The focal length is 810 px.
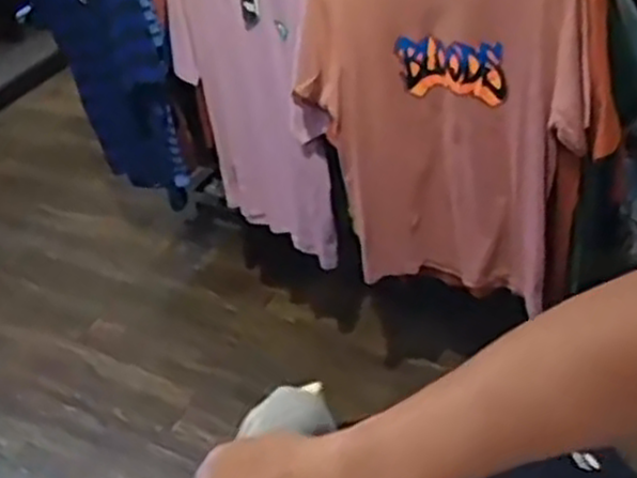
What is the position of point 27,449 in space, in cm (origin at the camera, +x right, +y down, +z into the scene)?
(-69.8, 50.4, 199.9)

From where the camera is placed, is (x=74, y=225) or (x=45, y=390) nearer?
(x=45, y=390)

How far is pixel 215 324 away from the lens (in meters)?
2.211

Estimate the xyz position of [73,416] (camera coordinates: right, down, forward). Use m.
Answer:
(-0.609, 0.440, 2.062)

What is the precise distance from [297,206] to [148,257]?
33.66 inches

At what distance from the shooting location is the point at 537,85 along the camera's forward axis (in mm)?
1256

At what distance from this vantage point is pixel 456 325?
195.6 centimetres

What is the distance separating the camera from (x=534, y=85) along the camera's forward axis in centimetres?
126.2

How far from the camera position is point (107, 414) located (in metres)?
2.060

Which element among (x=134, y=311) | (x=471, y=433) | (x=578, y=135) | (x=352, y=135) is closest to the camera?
(x=471, y=433)

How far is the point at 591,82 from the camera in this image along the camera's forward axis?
1186 mm

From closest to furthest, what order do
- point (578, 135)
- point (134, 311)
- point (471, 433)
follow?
point (471, 433)
point (578, 135)
point (134, 311)

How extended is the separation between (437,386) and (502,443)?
46 millimetres

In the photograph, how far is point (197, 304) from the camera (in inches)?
90.49

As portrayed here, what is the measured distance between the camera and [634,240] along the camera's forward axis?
2.015 metres

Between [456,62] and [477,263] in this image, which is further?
[477,263]

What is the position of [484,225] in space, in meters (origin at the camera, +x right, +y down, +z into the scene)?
(0.313, -0.026, 1.515)

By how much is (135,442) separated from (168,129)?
0.752 metres

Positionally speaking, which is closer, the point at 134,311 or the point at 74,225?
the point at 134,311

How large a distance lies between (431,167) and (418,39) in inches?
10.96

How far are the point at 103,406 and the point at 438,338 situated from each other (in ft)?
2.818

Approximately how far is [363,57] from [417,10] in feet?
0.453

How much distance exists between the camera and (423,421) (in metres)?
0.457
